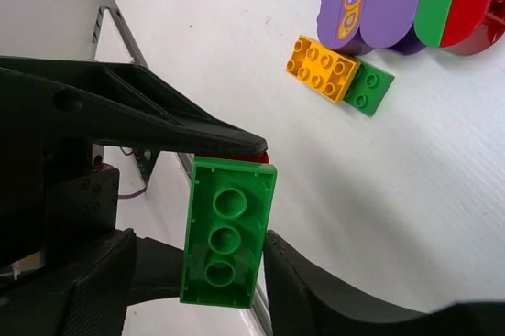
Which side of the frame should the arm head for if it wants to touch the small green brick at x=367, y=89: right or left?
right
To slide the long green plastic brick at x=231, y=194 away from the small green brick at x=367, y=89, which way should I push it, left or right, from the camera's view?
left
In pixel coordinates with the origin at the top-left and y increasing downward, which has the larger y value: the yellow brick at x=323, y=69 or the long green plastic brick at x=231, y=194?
the long green plastic brick
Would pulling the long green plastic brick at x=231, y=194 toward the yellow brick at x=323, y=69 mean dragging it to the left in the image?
no
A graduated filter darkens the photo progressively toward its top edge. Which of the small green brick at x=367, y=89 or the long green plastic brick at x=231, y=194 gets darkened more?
the small green brick
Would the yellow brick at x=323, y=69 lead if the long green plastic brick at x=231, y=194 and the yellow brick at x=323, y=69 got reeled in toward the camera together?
no
